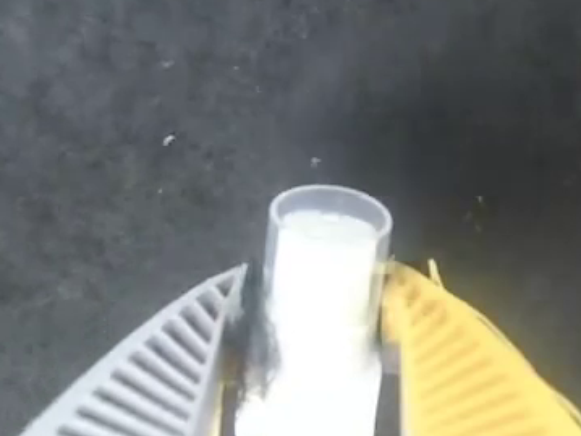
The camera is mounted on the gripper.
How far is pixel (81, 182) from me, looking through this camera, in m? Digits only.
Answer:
0.142
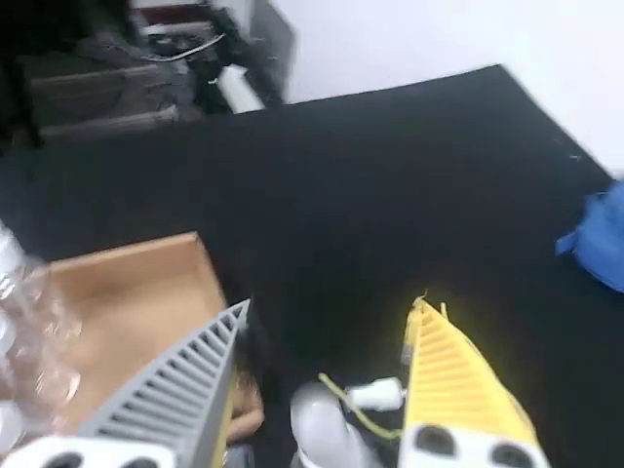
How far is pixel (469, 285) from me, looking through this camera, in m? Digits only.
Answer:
0.470
